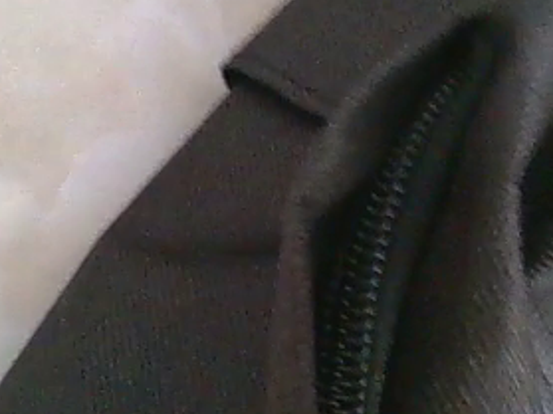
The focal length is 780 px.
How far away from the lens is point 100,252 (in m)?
0.16

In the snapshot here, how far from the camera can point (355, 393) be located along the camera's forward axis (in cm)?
9.9

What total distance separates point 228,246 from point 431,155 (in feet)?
0.15

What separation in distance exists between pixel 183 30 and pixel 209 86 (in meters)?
0.01

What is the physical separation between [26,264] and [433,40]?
0.295ft

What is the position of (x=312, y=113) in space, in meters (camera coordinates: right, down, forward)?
(0.007, -0.018, 0.152)

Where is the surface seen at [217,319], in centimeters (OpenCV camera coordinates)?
(-1.1, 2.1, 14.1)

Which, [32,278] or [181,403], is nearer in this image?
[181,403]

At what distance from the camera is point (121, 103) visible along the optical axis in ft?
0.55

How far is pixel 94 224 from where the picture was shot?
0.16m

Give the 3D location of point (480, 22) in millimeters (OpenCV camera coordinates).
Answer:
(34, -30, 129)

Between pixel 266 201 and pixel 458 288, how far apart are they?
0.05 meters

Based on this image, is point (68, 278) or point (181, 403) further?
point (68, 278)

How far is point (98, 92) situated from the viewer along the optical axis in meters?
0.16

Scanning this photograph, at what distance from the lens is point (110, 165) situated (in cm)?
16.6

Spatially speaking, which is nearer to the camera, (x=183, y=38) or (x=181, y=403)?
(x=181, y=403)

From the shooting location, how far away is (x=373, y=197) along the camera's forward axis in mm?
113

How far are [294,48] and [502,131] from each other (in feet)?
0.18

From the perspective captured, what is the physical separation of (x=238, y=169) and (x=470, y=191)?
0.180 feet

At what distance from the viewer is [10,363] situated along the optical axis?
6.13 inches

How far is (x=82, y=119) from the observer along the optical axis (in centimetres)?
16.3
